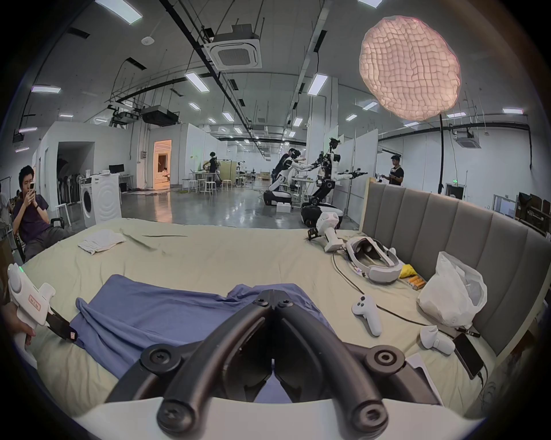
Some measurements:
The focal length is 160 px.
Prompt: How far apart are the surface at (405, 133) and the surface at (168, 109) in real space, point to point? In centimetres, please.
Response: 1004

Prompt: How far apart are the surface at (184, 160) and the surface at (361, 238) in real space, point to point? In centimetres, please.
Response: 710

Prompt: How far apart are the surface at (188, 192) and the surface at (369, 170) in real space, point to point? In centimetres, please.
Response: 544

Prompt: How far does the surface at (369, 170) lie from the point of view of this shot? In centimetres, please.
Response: 237

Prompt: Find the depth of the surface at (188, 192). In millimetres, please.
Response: 5198

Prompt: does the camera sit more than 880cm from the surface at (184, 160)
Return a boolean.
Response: False

